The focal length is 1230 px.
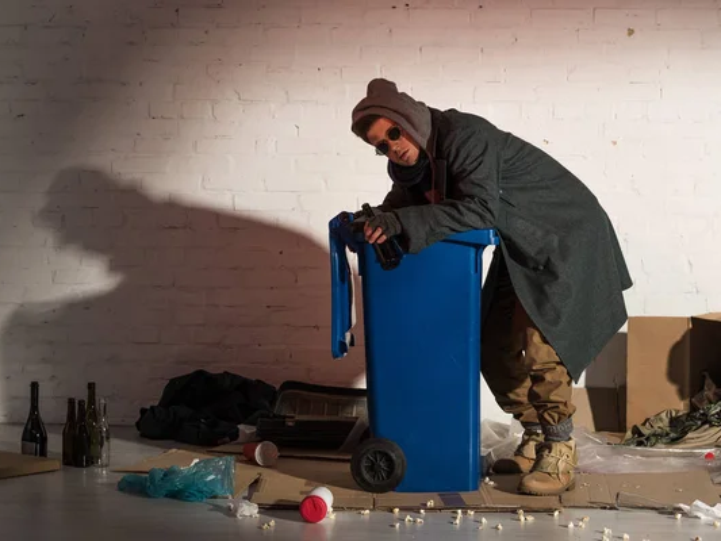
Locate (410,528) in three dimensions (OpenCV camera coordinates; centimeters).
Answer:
(15, 75, 359)

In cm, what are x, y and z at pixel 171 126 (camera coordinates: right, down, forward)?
(-88, -67, 573)

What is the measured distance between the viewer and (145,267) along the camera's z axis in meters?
5.76

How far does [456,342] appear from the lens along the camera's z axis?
4023mm

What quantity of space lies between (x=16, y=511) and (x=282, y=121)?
249 centimetres

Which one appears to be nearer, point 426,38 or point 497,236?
point 497,236

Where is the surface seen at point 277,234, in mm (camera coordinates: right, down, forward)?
(-384, -167, 5707)

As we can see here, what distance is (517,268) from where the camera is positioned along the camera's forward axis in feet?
13.2

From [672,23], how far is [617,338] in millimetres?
1445

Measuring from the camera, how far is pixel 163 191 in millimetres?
5741

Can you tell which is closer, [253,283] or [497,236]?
[497,236]

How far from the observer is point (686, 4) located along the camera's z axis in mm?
5539

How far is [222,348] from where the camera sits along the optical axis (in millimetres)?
5732

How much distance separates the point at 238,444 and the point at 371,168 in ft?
4.79

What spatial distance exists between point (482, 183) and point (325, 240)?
1879 millimetres

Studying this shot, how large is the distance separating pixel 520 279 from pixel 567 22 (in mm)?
1966

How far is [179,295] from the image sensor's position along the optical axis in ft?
18.8

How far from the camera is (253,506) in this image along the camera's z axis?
12.3 feet

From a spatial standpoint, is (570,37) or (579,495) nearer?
(579,495)

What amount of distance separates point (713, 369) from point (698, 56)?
141 cm

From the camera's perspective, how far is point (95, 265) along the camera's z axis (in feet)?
19.0
